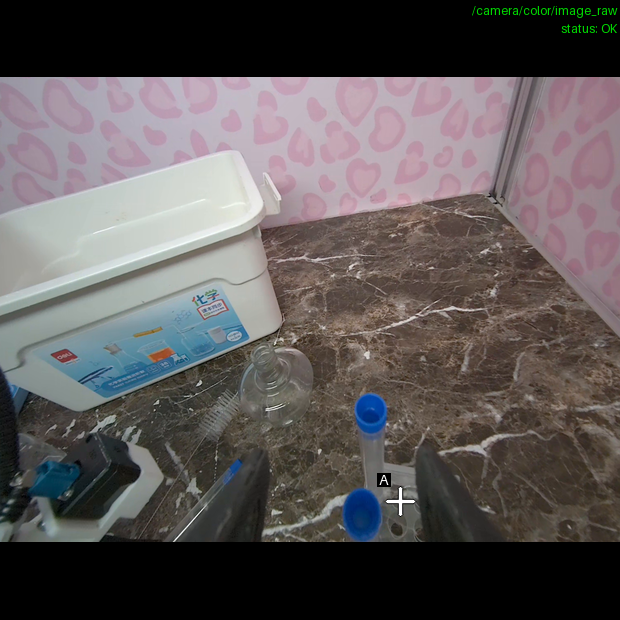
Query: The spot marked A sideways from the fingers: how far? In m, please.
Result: It comes to 0.054 meters to the right.
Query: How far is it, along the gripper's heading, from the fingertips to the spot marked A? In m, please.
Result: 0.079 meters ahead.
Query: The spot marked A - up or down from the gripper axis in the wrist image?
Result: Looks like down.
